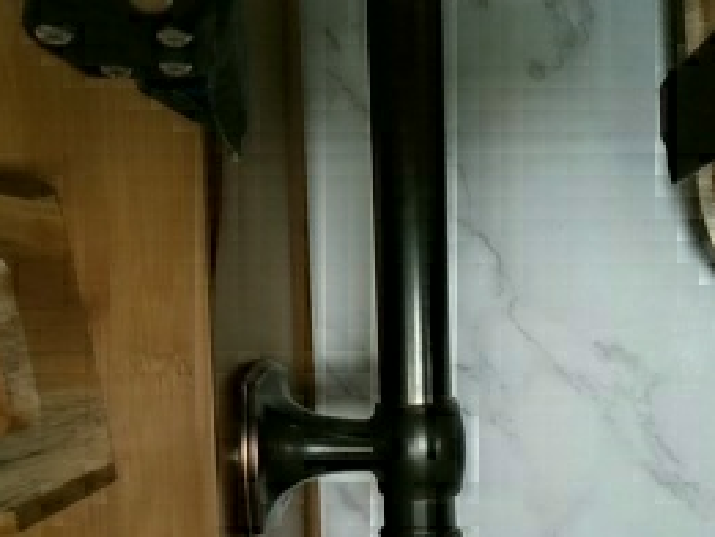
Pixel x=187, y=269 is 0.126m above the counter.
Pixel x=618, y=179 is 0.000m above the counter.
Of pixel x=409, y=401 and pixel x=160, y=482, pixel x=409, y=401 is lower.
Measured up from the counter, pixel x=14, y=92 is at 0.125m.
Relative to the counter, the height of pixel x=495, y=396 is 0.000m.
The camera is 0.326m above the counter.
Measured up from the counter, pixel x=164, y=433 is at 0.125m.
